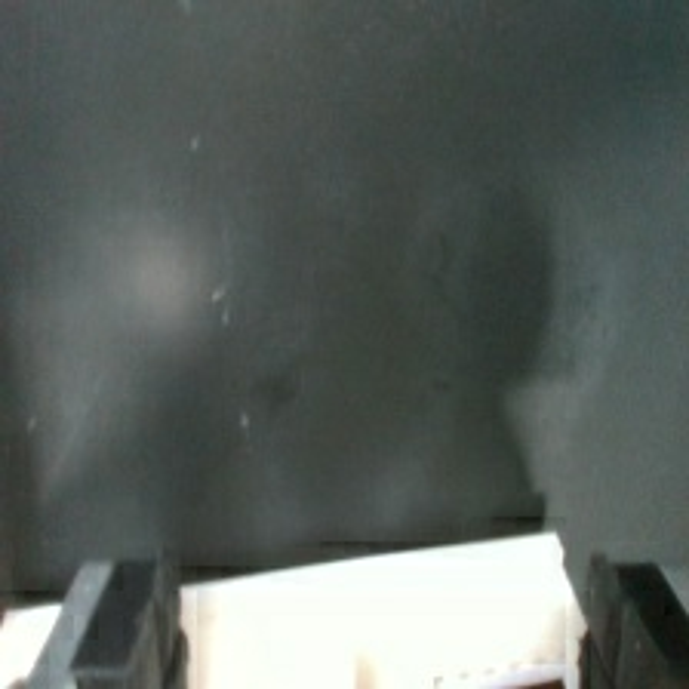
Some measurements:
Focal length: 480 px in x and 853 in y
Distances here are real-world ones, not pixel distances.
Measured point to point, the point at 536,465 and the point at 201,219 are 2.9 in apart.
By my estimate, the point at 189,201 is 3.2 in from the camera.
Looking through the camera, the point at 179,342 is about 3.5 in away.
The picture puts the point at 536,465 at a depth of 4.1 in.
